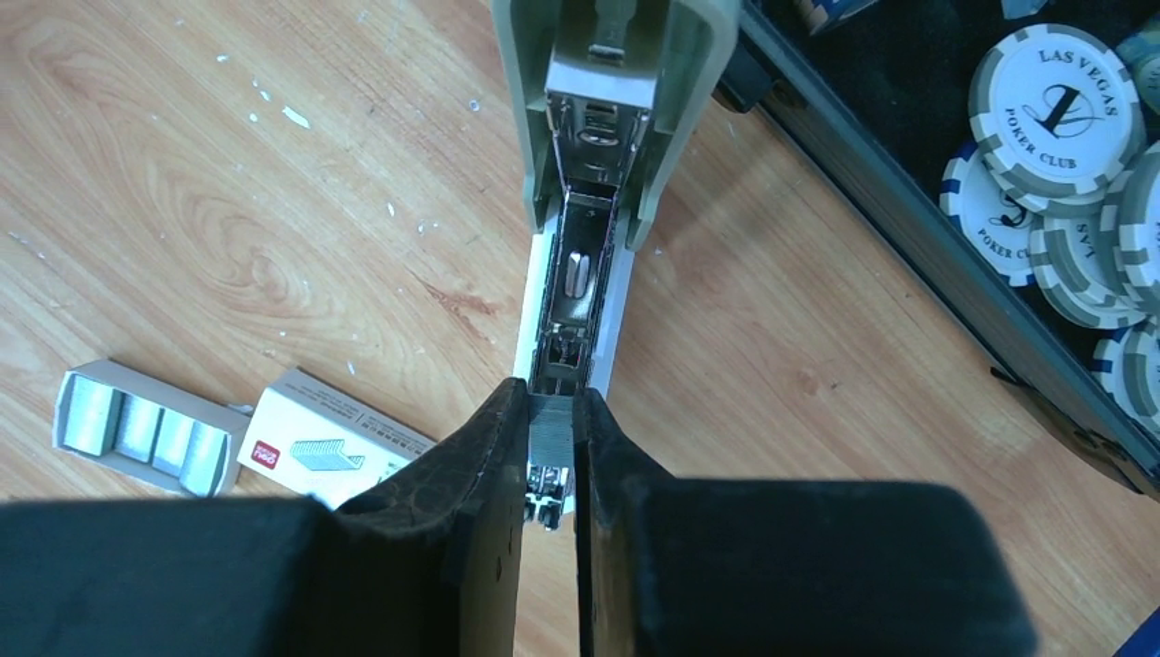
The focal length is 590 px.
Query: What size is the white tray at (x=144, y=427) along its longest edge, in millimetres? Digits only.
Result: 59
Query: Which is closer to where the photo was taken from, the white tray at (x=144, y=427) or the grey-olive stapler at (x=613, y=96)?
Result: grey-olive stapler
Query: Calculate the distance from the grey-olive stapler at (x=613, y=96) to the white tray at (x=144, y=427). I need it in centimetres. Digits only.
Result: 20.4
